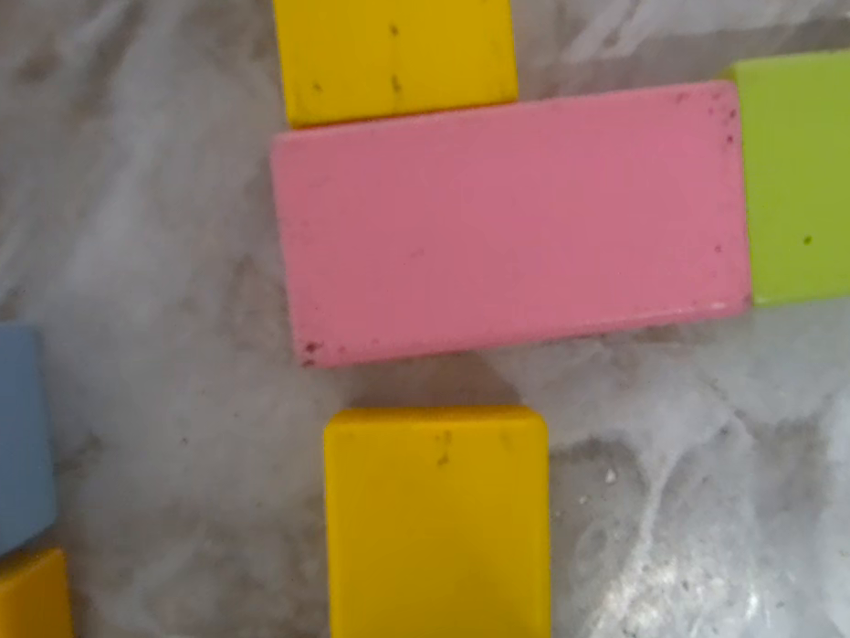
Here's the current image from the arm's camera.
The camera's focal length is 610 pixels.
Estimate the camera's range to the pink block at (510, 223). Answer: The camera sees the pink block at (510, 223) at a depth of 7.8 centimetres.
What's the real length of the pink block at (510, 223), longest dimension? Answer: The estimate for the length of the pink block at (510, 223) is 5.9 centimetres.
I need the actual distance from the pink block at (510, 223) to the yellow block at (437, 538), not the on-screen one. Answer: The pink block at (510, 223) and the yellow block at (437, 538) sit about 3.9 centimetres from each other.
